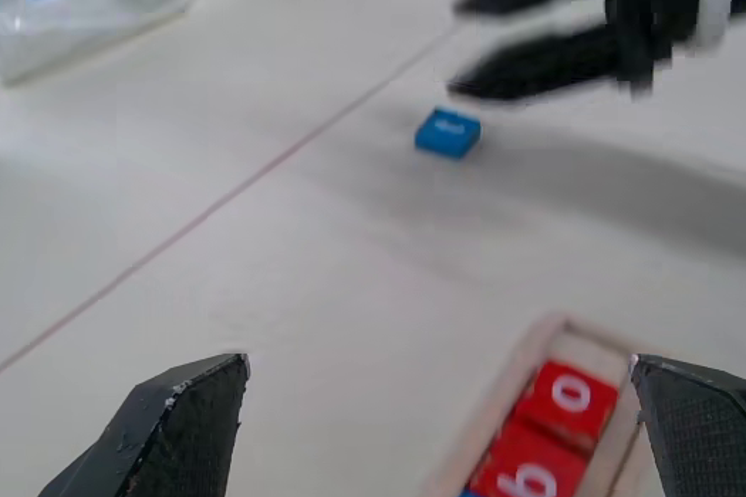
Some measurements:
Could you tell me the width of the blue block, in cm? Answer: 3.3 centimetres
